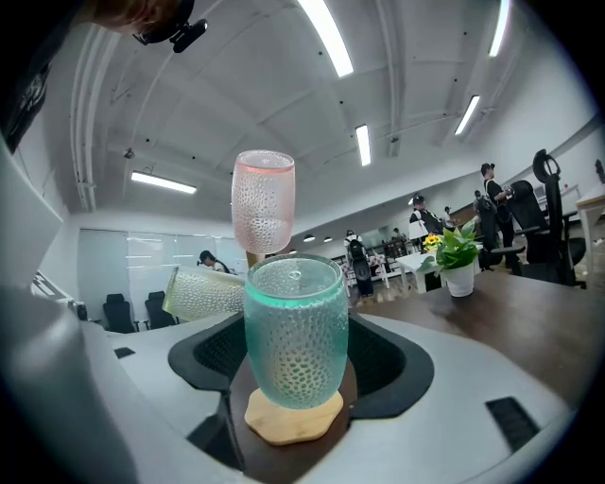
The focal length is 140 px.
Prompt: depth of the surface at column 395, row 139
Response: approx. 85.3 inches

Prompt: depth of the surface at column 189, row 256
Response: approx. 115.3 inches

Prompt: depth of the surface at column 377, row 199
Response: approx. 149.2 inches

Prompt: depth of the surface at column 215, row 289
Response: approx. 5.7 inches

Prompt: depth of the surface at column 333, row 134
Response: approx. 109.0 inches

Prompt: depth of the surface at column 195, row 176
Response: approx. 108.0 inches

